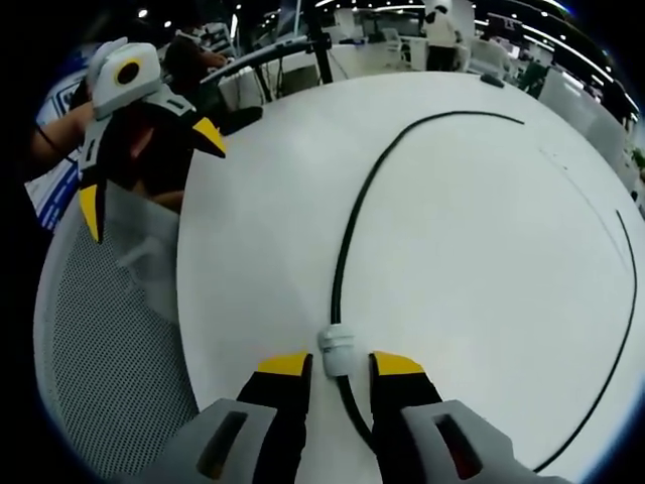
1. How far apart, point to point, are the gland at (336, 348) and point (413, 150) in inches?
9.0
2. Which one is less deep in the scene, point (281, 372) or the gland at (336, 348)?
point (281, 372)
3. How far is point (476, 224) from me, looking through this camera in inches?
6.3
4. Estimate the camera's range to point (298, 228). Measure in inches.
7.4
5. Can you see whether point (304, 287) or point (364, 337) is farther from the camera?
point (304, 287)
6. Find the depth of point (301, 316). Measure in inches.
5.8
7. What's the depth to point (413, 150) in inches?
8.9
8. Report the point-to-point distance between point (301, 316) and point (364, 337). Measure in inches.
1.8
